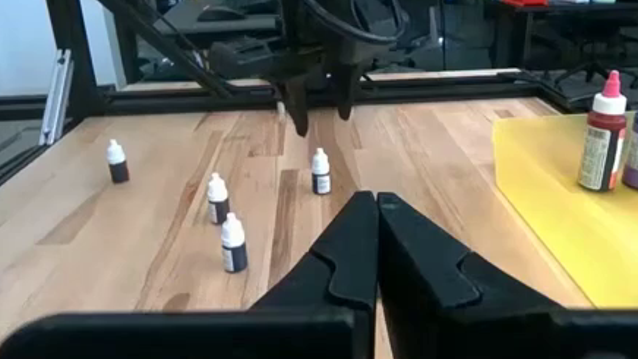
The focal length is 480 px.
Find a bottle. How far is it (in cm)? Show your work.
Location: (608, 115)
Endpoints: (587, 128), (623, 133)
Size in the image = sqrt((623 - 587)^2 + (133 - 128)^2) = 36 px
Actual size: about 3.3 cm
Distance = focal length * actual size / size in the image = 480 * 3.3 / 36 = 44.0 cm
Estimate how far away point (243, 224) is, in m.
0.420
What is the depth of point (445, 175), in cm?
49.8
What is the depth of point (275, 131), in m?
0.631
